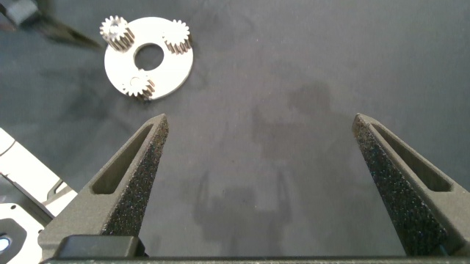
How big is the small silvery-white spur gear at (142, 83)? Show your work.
True size ≈ 4.0 cm
Endpoints: (130, 95), (150, 78)
Size in pixels = √((150 − 130)² + (95 − 78)²) = 26 px
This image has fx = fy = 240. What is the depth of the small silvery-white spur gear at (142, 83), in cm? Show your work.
Depth = focal length × true size / size in pixels = 240 × 4.0 / 26 = 36.9 cm
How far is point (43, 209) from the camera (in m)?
0.394
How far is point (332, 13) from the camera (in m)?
0.390
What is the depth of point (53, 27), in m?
0.280
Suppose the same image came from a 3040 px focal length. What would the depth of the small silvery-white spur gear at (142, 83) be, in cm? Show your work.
Depth = focal length × true size / size in pixels = 3040 × 4.0 / 26 = 467.7 cm
